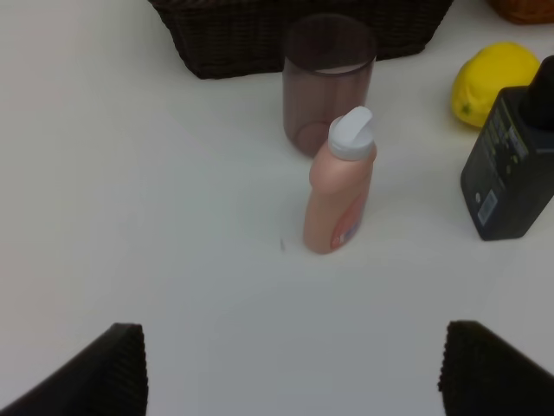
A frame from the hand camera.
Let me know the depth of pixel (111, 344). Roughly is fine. 10 centimeters
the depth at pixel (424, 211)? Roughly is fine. 38 centimeters
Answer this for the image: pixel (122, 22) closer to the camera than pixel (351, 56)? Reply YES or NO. NO
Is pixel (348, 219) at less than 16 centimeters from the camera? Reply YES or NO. NO
